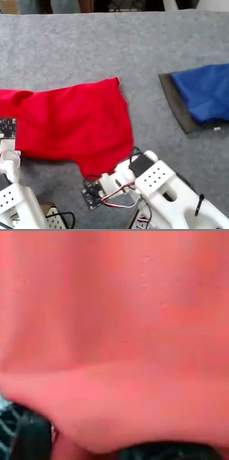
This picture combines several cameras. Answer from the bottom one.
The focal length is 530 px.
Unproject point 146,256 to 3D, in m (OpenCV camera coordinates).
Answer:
(0.007, -0.020, 0.120)

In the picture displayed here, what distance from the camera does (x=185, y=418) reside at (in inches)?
4.17

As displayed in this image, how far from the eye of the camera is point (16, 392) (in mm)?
120

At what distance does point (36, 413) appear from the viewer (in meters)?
0.12

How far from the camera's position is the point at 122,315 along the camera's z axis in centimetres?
11.9

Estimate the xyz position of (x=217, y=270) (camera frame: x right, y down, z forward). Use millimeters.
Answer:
(22, -16, 116)

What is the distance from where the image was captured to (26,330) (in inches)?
4.77

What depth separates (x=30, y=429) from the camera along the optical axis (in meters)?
0.11

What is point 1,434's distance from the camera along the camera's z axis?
11.1 cm

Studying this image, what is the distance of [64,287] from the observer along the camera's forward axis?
12.2 centimetres

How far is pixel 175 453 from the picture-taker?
0.346 feet

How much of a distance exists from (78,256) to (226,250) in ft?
0.11

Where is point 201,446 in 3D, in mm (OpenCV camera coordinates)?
(17, 20, 106)
